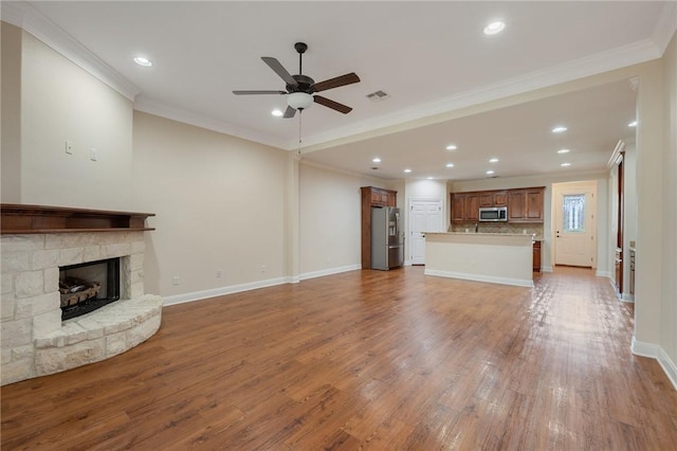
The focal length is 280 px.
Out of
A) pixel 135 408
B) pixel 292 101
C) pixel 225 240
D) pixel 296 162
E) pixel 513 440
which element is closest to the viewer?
pixel 513 440

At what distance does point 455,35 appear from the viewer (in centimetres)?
257

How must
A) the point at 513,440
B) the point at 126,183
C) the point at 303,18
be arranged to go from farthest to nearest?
the point at 126,183 > the point at 303,18 > the point at 513,440

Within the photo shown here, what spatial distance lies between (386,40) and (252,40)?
4.19 feet

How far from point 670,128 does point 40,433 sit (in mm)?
5126

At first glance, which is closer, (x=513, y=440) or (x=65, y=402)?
(x=513, y=440)

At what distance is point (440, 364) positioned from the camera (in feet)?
8.29

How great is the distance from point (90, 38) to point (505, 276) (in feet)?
24.0

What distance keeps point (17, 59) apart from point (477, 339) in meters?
5.07

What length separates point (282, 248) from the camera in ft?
19.8

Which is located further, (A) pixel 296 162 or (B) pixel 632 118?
(A) pixel 296 162

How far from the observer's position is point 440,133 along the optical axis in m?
4.47

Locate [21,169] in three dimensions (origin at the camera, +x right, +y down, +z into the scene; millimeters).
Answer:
(-2752, -482, 2449)

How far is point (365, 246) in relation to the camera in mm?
8148

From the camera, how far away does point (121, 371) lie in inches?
94.5

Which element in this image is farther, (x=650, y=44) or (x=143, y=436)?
(x=650, y=44)

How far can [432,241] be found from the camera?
7.04 m

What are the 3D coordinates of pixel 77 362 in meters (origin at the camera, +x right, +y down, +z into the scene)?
(-2.28, 1.20, 2.46)

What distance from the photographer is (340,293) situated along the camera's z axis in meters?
5.13

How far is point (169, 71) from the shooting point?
10.6 feet

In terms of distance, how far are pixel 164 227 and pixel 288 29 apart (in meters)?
3.26

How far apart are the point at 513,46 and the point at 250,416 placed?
3831 mm

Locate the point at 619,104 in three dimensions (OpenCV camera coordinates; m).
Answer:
(3.32, -1.43, 3.34)
